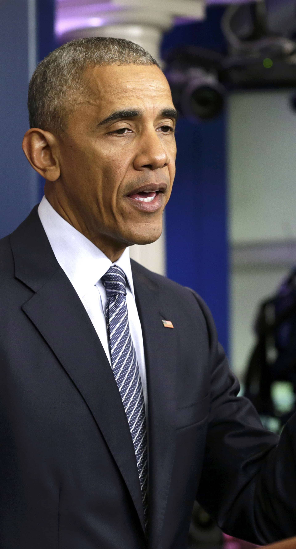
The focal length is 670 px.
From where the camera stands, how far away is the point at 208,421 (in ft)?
4.32

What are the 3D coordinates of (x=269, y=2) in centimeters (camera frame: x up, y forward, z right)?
(173, 430, 78)

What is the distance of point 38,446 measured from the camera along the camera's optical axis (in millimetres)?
1038

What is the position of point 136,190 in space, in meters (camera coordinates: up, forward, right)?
(0.14, 1.15, -0.02)

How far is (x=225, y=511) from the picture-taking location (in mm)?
1286

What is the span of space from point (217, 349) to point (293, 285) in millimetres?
2690

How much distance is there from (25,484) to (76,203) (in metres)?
0.48

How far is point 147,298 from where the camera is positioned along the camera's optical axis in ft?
4.29

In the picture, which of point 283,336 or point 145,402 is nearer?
point 145,402

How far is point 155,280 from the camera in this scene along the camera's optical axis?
140cm

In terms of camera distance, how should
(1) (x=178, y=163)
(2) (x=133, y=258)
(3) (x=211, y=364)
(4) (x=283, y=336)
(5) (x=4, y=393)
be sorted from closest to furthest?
1. (5) (x=4, y=393)
2. (3) (x=211, y=364)
3. (2) (x=133, y=258)
4. (4) (x=283, y=336)
5. (1) (x=178, y=163)

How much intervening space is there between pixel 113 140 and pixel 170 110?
0.13 metres

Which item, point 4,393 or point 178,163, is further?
point 178,163

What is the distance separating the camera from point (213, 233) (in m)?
6.18

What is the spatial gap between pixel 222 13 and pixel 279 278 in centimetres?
262

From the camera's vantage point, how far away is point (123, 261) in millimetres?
1263

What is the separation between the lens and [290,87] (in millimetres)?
4410

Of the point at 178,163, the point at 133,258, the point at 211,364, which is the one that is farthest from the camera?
the point at 178,163

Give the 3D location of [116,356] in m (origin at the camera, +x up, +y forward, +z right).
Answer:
(-0.14, 1.16, -0.05)

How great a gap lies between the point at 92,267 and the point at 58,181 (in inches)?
6.6

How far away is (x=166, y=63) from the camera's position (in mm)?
4570

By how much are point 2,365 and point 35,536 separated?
265mm

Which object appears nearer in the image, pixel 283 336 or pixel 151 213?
pixel 151 213
